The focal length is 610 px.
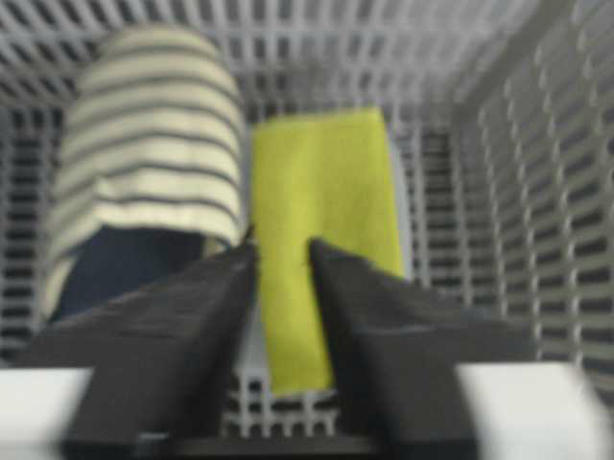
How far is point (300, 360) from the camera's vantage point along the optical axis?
0.320 m

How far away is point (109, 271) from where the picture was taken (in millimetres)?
304

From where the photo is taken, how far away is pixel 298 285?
0.326 m
